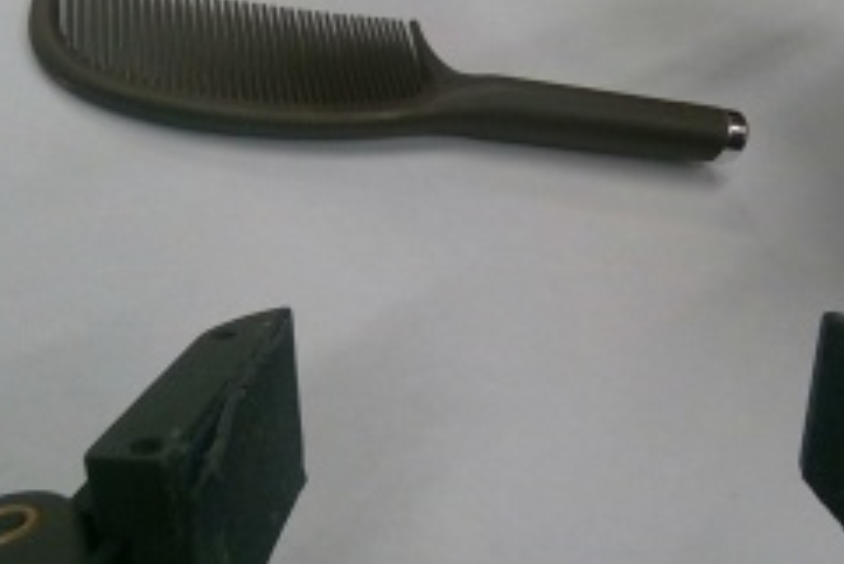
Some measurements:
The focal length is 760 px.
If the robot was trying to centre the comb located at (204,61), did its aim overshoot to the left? No.
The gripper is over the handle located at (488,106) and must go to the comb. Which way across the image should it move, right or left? Left.
